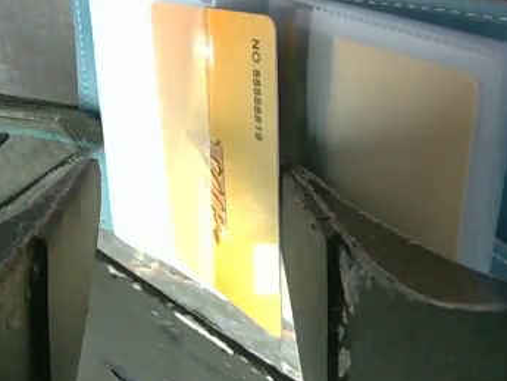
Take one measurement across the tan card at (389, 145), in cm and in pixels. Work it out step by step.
Actual span ≈ 3.5 cm
Opposite edges: (321, 126), (469, 168)
Span in the image = √((469 - 321)² + (168 - 126)²) = 154 px
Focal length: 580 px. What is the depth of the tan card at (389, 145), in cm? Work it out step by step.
Depth = focal length · actual span / span in the image = 580 · 3.5 / 154 = 13.2 cm
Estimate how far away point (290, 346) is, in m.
0.186
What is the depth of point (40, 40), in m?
0.251
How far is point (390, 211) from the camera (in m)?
0.129
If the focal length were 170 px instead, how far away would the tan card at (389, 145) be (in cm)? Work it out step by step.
Depth = focal length · actual span / span in the image = 170 · 3.5 / 154 = 3.9 cm
